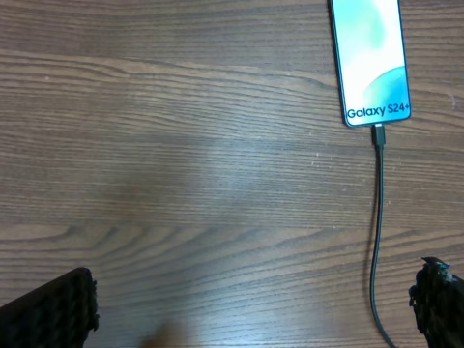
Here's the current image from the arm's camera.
The gap from the gripper tips to the phone at [366, 20] is around three hundred twenty-seven millimetres.
